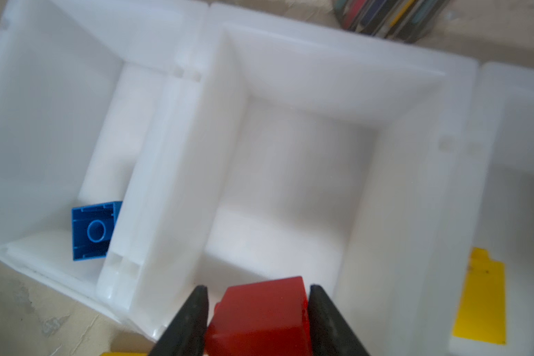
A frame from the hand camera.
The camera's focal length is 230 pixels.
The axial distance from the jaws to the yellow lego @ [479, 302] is 1.7cm.
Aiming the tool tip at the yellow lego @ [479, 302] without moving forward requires 11.7cm right and 2.6cm down.
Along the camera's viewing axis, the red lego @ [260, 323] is 8.3cm out.
